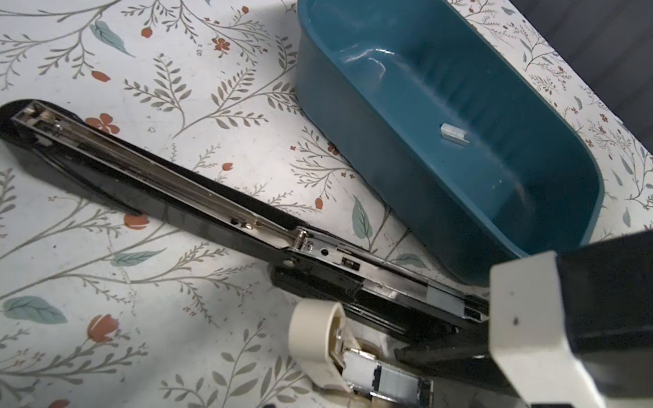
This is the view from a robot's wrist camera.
- Is the spot at (43, 114) located more distant from the camera compared to the spot at (220, 174)? (yes/no)
- no
- How far into the scene is the spot at (302, 14), counting from the camera, in inches? Reply in plain English.
- It's 8.5 in away.
- checking depth order, the spot at (612, 33) or the spot at (173, 371) nearer the camera? Reply in plain English.
- The spot at (173, 371) is nearer.
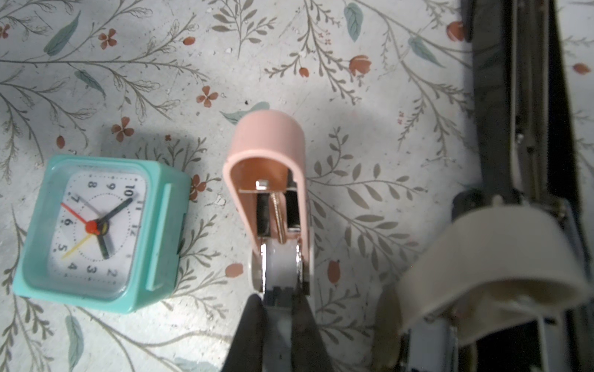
- Is the spot at (125, 172) located more distant from the camera compared to the spot at (221, 67)? (yes/no)
- no
- How far into the scene is the spot at (170, 216), counting from the camera, in inches? Reply in plain English.
- It's 4.4 in away.
